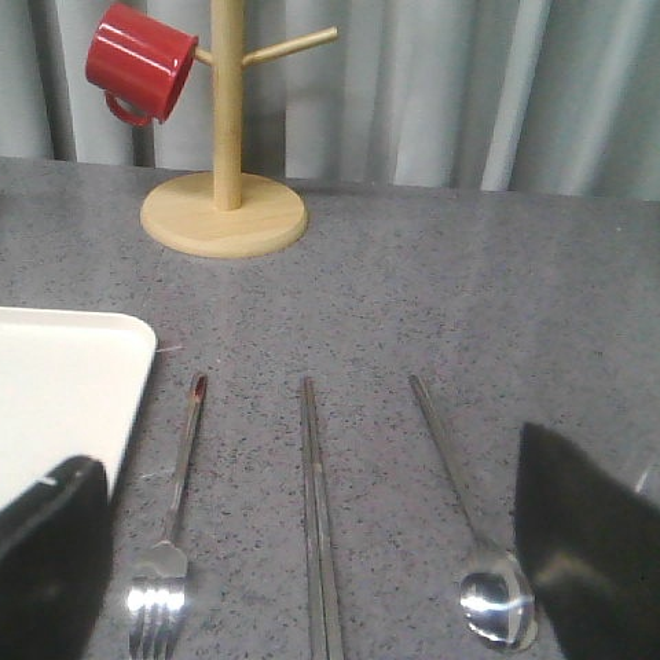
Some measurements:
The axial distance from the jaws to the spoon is 6.5 in.
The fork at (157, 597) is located 9.0 in from the end effector's fingertips.
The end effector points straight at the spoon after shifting 3.5 in to the right and 6.7 in down.
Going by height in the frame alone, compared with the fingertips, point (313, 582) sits lower.
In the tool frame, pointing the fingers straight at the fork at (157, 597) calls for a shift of 2.8 in to the left and 6.3 in down.
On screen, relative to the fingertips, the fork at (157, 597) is lower.
